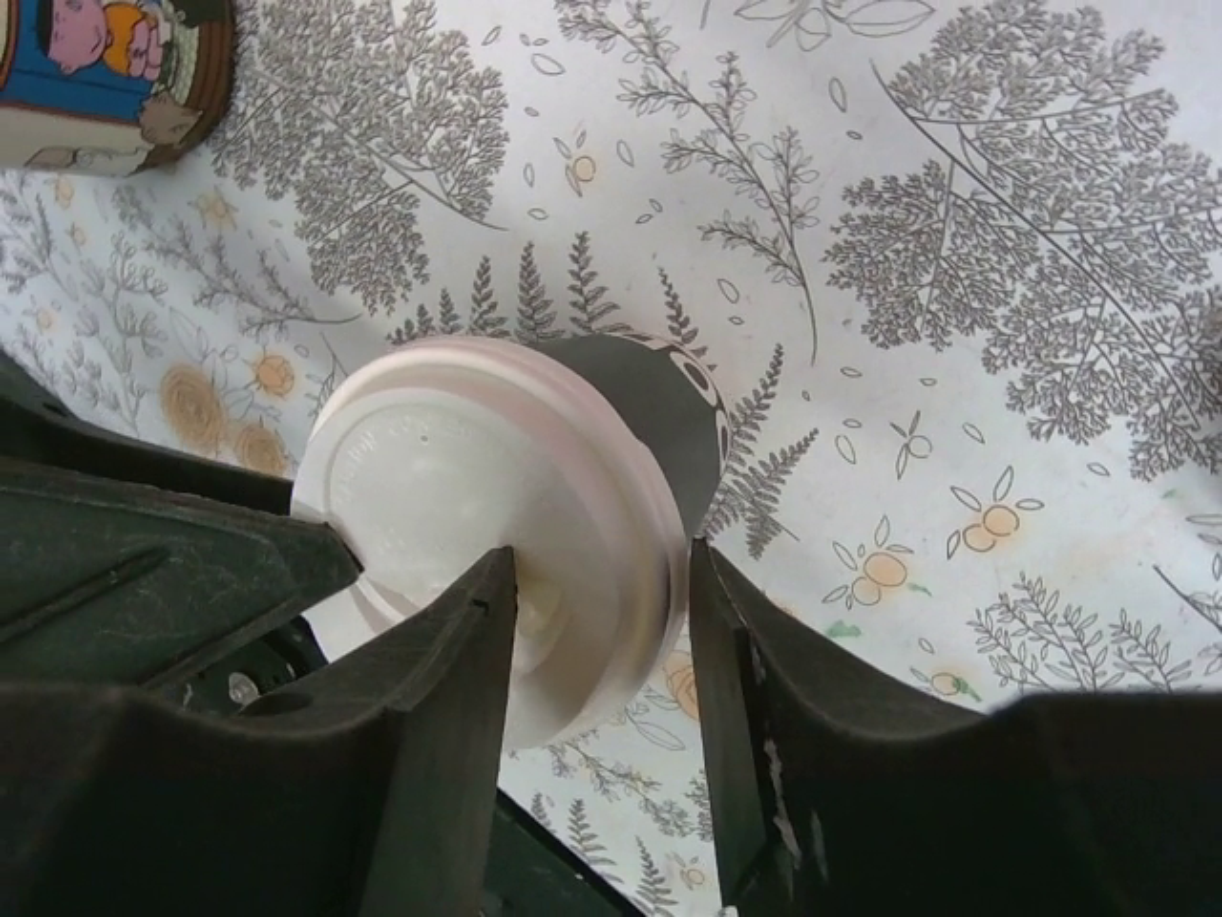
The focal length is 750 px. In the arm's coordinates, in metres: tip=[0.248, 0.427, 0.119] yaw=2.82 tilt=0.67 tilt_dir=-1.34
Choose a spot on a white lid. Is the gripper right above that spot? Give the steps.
White lid: at (464, 447)
Spot straight below the gripper: (604, 563)
Offset right in the image ≈ -0.021 m
Offset up in the image ≈ 0.025 m
Image right, in the arm's axes = (cos(yaw), sin(yaw)) = (cos(2.82), sin(2.82)) = (-0.949, 0.316)
Image up, in the arm's axes = (-sin(yaw), cos(yaw)) = (-0.316, -0.949)
Move = offset right · image right + offset up · image up = -0.021 · (-0.949, 0.316) + 0.025 · (-0.316, -0.949) = (0.012, -0.030) m
Goal = tip + move = (0.248, 0.427) + (0.012, -0.030) = (0.260, 0.397) m
Distance to move = √(0.012² + (-0.030)²) = 0.032 m
Lined up (within 0.02 m)? 0.032 ≥ 0.02, so no
